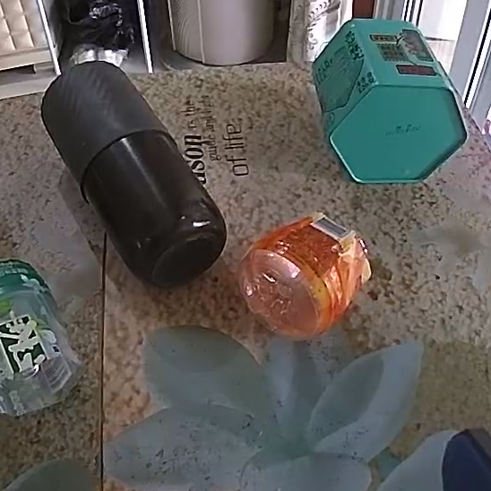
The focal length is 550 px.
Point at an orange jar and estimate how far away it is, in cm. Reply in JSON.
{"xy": [303, 276], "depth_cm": 29.6}
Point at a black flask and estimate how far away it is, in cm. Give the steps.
Location: (135, 178)
Edges: (85, 199), (177, 143)
Size in pixels = √((177 − 85)² + (199 − 143)²) = 108 px
Real size ≈ 7.1 cm
Distance from the camera = focal length × real size / size in pixels = 550 × 7.1 / 108 = 36.2 cm
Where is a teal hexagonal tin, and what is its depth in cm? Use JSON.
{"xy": [387, 102], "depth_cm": 34.6}
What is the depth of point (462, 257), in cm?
37.3
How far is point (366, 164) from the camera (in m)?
0.397
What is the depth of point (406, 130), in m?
0.368
